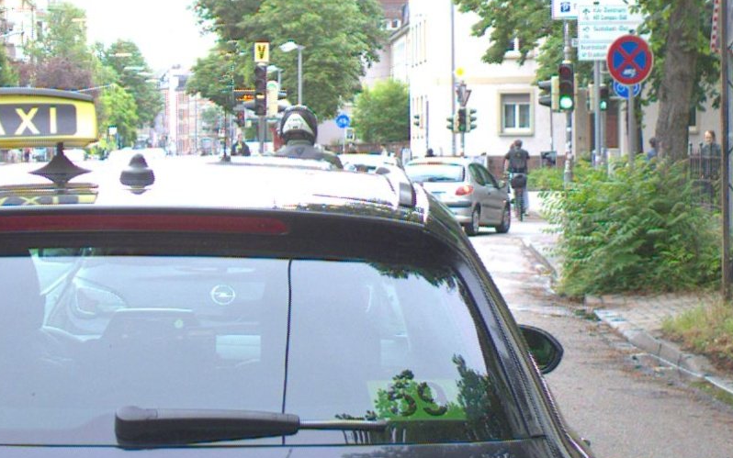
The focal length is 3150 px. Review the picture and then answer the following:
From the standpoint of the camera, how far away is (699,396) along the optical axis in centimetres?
2044

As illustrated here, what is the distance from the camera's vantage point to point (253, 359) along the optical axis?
4909 millimetres

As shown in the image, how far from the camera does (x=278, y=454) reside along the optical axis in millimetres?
4944

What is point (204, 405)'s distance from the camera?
488 centimetres

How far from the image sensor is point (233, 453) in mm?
4980

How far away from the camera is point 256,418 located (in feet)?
16.2

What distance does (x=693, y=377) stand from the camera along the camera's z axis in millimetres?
22340

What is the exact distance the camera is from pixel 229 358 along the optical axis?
16.1 feet

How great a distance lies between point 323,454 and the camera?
491cm
